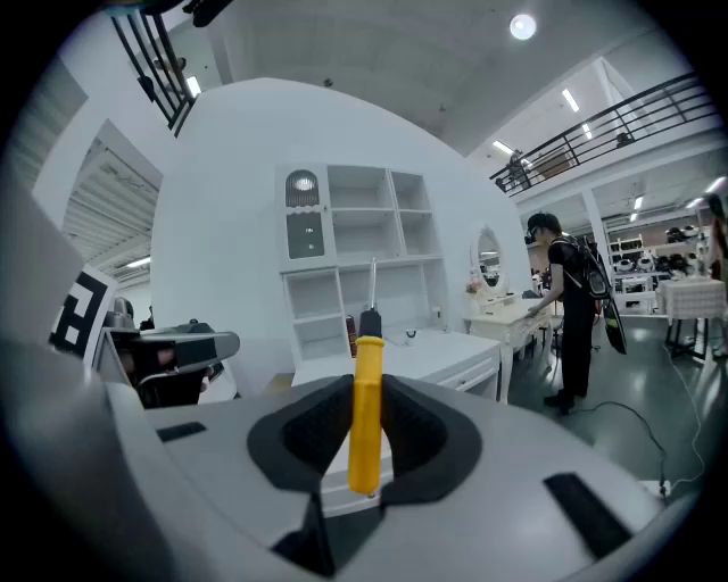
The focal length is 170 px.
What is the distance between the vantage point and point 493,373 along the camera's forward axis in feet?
2.38

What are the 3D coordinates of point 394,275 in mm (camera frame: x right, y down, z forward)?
(203, -109, 1267)

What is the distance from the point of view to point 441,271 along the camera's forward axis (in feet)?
3.71

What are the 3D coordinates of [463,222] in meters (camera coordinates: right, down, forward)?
(0.965, -0.681, 1.522)

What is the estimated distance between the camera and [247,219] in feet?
3.29

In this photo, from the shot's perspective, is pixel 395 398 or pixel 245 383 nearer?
pixel 395 398

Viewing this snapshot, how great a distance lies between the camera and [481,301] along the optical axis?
55.17 inches

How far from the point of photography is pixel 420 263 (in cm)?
122.2

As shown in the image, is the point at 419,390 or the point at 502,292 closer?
the point at 419,390

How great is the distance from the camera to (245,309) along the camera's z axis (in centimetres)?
98.6

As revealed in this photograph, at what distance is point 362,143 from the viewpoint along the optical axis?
1.25m

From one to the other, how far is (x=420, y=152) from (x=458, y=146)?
11.573ft

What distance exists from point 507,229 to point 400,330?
1.95 meters

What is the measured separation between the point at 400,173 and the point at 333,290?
0.94 metres

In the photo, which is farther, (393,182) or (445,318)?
(445,318)

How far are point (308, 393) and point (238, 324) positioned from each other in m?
1.22

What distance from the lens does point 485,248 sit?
161.1 cm

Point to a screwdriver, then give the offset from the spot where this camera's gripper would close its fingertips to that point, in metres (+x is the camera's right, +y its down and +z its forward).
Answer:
(366, 401), offset (0.007, 0.017, -0.010)
